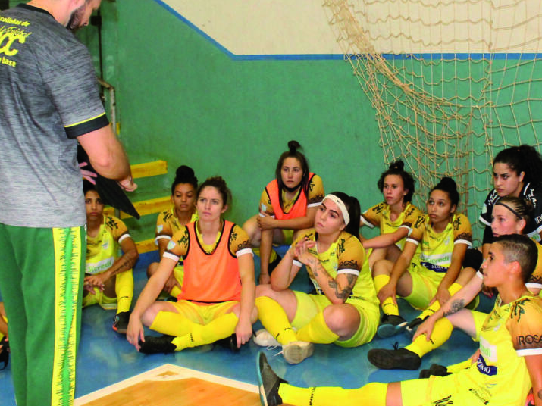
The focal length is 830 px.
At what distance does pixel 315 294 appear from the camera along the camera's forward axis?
16.5ft

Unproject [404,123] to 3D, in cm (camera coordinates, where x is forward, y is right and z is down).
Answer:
(611, 99, -59)

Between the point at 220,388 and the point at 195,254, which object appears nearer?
the point at 220,388

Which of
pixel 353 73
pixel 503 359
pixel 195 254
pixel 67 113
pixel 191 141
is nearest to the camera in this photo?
pixel 67 113

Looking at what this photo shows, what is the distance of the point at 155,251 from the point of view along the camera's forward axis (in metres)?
7.25

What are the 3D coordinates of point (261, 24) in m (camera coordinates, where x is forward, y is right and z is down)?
(6.90, -0.07, -1.47)

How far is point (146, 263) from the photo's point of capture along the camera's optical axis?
697 centimetres

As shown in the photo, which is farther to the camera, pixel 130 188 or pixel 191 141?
pixel 191 141

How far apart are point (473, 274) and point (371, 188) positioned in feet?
5.04

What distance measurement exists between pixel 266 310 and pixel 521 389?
178 centimetres

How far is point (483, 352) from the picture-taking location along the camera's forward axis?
331cm

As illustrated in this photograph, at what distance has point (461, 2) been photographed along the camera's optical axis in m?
5.70

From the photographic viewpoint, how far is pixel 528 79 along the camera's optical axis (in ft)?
17.8

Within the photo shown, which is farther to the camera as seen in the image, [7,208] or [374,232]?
[374,232]

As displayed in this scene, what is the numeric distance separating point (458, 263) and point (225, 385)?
5.64 feet

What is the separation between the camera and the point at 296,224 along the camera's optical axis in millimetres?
5777

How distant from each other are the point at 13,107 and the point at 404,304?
3.50 meters

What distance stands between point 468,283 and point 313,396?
140 cm

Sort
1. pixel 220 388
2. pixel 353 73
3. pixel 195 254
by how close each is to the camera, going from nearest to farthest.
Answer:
pixel 220 388 → pixel 195 254 → pixel 353 73

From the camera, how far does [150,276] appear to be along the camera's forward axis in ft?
16.3

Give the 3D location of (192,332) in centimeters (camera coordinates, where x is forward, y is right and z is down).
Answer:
(473, -44, 74)

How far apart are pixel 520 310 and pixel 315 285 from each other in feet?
6.37

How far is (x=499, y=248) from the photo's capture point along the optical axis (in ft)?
10.8
